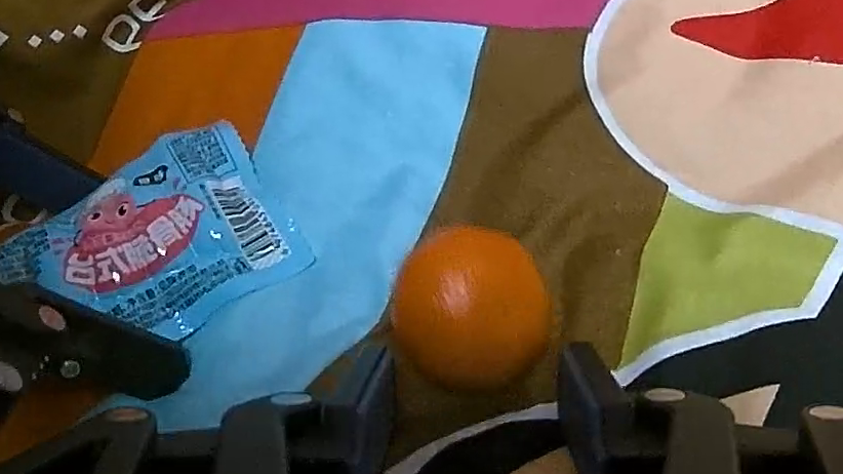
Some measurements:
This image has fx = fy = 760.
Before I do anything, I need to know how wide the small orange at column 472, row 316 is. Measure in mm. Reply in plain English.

The small orange at column 472, row 316 is approximately 31 millimeters in width.

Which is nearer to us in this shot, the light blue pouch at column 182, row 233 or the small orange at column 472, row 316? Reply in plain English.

Of the light blue pouch at column 182, row 233 and the small orange at column 472, row 316, the one in front from the camera's view is the small orange.

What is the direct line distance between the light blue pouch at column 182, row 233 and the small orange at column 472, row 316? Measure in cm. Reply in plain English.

The distance of the light blue pouch at column 182, row 233 from the small orange at column 472, row 316 is about 9.9 centimeters.

